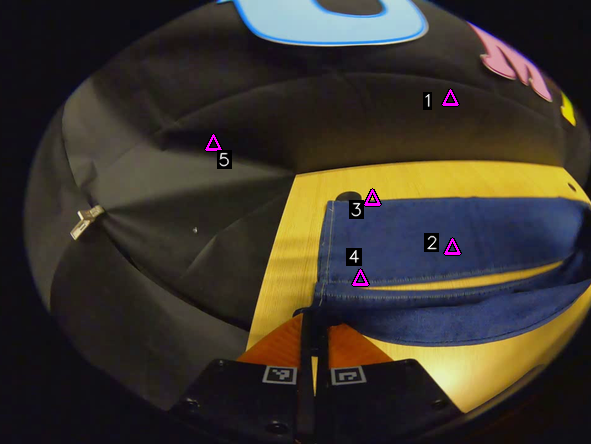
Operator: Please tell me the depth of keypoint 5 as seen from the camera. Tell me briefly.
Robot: Along the camera's viewing axis, keypoint 5 is 0.418 m out.
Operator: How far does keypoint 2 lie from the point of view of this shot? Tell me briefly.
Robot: From the lens, keypoint 2 is about 0.232 m away.
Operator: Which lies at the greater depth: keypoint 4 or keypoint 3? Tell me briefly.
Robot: Comparing keypoint 3 and keypoint 4, the more distant object is keypoint 3.
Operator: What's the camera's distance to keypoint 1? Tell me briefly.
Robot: From the viewpoint of this photo, keypoint 1 is 0.215 m away.
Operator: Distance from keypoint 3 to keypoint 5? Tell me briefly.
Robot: Keypoint 5 and keypoint 3 are 0.392 m apart.
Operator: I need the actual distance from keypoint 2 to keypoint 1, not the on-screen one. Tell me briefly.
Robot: The 3D distance between keypoint 2 and keypoint 1 comes to 0.331 m.
